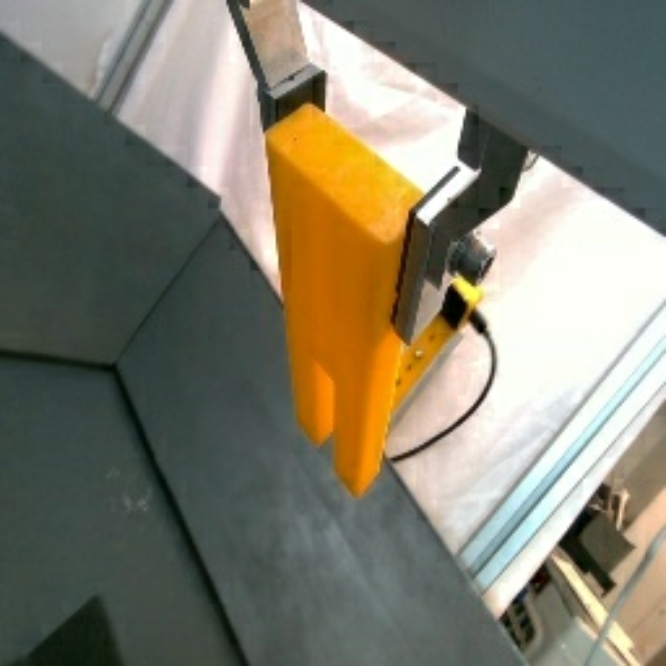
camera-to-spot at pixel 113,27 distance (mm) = 862
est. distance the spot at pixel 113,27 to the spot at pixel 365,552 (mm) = 942
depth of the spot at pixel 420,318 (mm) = 120
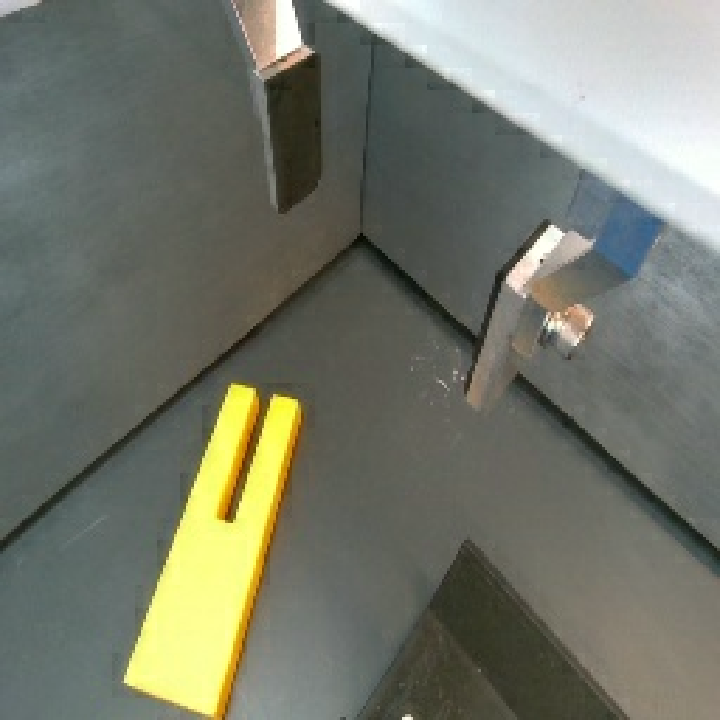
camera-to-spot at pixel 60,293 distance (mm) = 286
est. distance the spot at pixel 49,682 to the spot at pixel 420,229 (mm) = 346
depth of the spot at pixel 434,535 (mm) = 288
